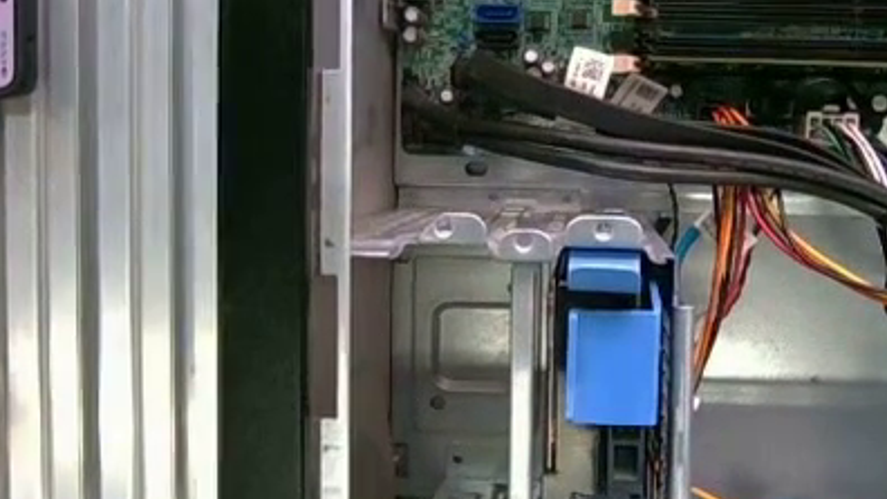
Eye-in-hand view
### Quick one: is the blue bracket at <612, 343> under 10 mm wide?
no

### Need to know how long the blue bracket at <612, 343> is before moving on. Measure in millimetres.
40 mm

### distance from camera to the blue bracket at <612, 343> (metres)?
0.202 m

